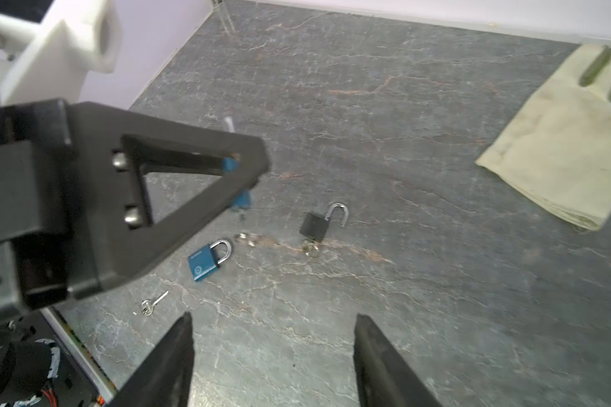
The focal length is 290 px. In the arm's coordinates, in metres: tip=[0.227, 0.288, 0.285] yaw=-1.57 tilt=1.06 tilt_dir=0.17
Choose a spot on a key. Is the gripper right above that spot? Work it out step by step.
Key: at (148, 303)
Going straight down, the gripper lands at: (340, 354)
Gap right in the image ≈ -0.261 m
Gap up in the image ≈ 0.060 m
Image right, in the arm's axes = (cos(yaw), sin(yaw)) = (cos(-1.57), sin(-1.57)) = (0.001, -1.000)
Image up, in the arm's axes = (-sin(yaw), cos(yaw)) = (1.000, 0.001)
Move = gap right * image right + gap up * image up = -0.261 * (0.001, -1.000) + 0.060 * (1.000, 0.001) = (0.060, 0.261) m
Goal = tip + move = (0.227, 0.288) + (0.060, 0.261) = (0.287, 0.549) m
Length of the move = sqrt(0.060^2 + 0.261^2) = 0.268 m
Lined up (within 0.02 m)? 0.268 >= 0.02, so no
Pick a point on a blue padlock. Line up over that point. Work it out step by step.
Blue padlock: at (205, 262)
Going straight down, the gripper lands at: (340, 354)
Gap right in the image ≈ -0.170 m
Gap up in the image ≈ 0.103 m
Image right, in the arm's axes = (cos(yaw), sin(yaw)) = (cos(-1.57), sin(-1.57)) = (0.001, -1.000)
Image up, in the arm's axes = (-sin(yaw), cos(yaw)) = (1.000, 0.001)
Move = gap right * image right + gap up * image up = -0.170 * (0.001, -1.000) + 0.103 * (1.000, 0.001) = (0.103, 0.170) m
Goal = tip + move = (0.227, 0.288) + (0.103, 0.170) = (0.330, 0.458) m
Length of the move = sqrt(0.103^2 + 0.170^2) = 0.199 m
Lined up before moving (within 0.02 m)? 0.199 >= 0.02, so no
